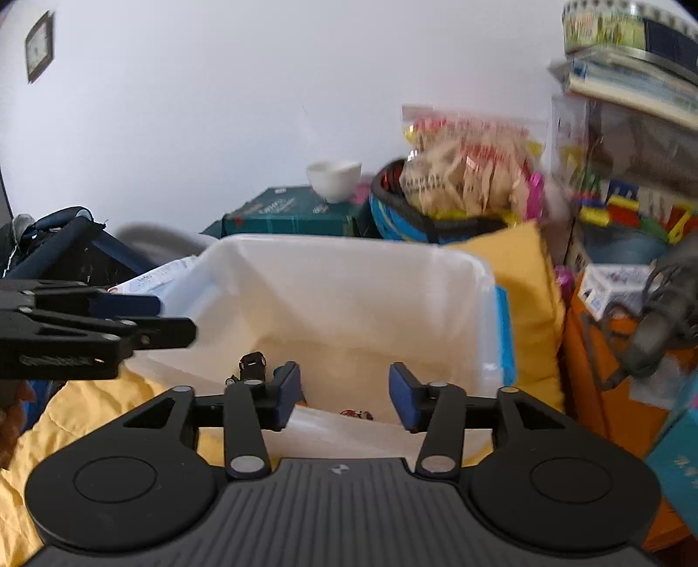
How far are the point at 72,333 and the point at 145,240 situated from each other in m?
1.04

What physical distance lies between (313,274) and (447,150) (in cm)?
30.8

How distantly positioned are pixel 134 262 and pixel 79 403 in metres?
0.47

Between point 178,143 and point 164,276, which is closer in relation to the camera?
point 164,276

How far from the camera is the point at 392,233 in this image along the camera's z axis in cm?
51.0

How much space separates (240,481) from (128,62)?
1048 millimetres

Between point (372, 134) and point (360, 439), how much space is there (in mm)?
593

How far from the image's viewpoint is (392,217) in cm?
48.2

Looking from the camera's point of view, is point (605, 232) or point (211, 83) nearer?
point (605, 232)

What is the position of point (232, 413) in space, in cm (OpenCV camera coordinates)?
(-2.9, 3.0, 7.5)

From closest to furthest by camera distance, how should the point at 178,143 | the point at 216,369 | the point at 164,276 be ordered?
the point at 216,369 → the point at 164,276 → the point at 178,143

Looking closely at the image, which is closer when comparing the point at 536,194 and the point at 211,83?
the point at 536,194

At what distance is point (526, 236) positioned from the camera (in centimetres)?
34.6

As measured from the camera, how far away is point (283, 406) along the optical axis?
9.9 cm

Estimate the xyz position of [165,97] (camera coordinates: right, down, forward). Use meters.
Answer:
(-0.472, -0.513, 0.638)

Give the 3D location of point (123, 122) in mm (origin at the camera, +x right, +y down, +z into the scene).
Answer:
(-669, -515, 703)

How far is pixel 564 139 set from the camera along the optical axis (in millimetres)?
386

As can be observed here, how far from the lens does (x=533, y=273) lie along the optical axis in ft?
1.11

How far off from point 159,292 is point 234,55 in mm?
567

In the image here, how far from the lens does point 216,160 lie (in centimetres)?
72.0

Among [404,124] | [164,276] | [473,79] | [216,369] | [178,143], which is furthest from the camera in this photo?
[178,143]

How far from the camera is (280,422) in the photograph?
9.5cm

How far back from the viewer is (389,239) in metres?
0.53
